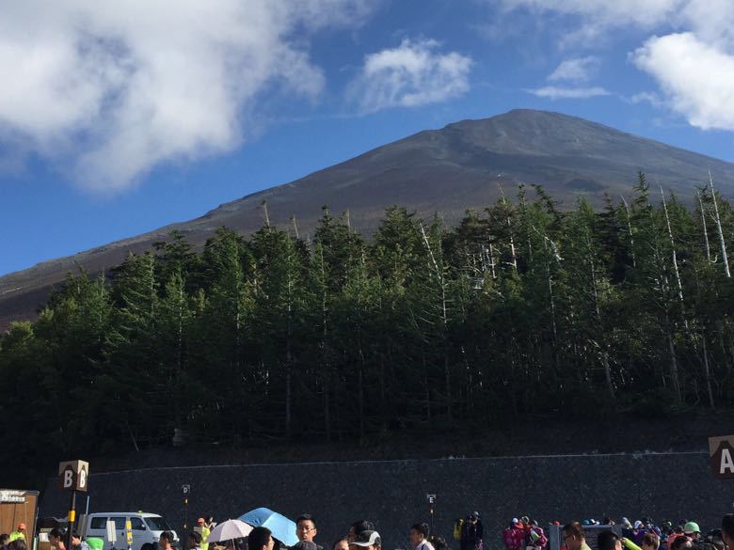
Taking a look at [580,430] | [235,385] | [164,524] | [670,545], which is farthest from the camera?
[235,385]

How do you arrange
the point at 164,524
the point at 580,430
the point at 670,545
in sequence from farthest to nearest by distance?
the point at 580,430
the point at 164,524
the point at 670,545

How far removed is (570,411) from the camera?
116ft

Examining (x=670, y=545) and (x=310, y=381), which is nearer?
(x=670, y=545)

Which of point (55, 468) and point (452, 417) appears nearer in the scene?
point (452, 417)

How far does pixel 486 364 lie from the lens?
124 ft

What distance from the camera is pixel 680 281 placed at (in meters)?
37.5

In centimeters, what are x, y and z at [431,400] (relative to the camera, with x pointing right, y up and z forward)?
(292, -572, 3749)

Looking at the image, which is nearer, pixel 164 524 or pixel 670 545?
pixel 670 545

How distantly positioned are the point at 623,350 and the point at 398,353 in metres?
10.2

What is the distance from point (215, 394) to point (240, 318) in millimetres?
3926

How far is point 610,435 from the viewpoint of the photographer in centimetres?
3334

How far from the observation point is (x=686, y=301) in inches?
1435

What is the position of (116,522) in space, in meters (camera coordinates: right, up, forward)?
(-8.20, -8.09, 27.06)

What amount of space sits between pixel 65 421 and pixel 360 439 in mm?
17433

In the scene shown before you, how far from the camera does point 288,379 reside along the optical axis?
39.3 metres

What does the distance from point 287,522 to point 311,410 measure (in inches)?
1220

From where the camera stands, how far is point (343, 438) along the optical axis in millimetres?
38098

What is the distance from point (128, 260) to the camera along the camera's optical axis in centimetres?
5763

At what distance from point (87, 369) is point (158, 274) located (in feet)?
43.0

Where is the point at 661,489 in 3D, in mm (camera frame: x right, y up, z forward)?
(10241, -7476, 28954)

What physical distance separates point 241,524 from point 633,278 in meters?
31.7

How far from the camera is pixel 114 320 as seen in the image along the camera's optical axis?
1813 inches
